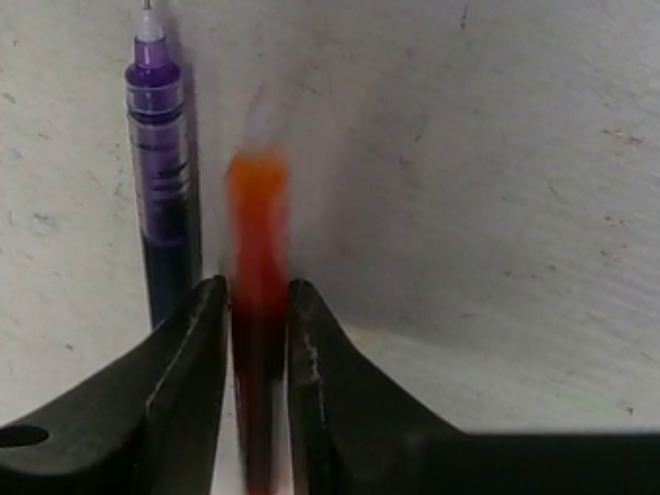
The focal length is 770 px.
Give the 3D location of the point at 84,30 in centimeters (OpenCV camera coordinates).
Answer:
(-4.1, -3.7, 12.5)

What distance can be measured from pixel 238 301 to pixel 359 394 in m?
0.060

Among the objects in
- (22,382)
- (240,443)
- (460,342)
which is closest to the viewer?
(460,342)

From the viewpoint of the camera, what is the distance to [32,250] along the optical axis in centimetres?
16.3

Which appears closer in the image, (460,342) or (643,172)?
(643,172)

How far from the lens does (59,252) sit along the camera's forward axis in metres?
0.161

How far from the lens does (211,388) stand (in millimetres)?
118

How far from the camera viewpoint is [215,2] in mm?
116

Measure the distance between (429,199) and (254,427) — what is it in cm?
6.7

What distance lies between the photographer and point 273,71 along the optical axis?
0.395ft

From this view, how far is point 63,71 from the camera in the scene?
132 millimetres

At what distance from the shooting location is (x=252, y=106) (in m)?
0.126

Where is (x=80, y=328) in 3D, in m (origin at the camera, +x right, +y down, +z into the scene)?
(-0.058, 0.019, 0.175)

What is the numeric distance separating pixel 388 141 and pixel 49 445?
2.83 inches

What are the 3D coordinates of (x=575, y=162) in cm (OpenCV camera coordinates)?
(3.7, -1.3, 11.7)

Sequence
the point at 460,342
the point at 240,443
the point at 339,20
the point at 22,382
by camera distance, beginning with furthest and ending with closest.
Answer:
the point at 22,382 > the point at 240,443 > the point at 460,342 > the point at 339,20

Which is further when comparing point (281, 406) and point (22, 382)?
point (22, 382)

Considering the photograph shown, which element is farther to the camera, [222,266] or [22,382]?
[22,382]

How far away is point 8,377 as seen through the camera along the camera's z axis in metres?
0.197

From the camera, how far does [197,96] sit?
127 millimetres

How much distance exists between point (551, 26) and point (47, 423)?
0.082 m
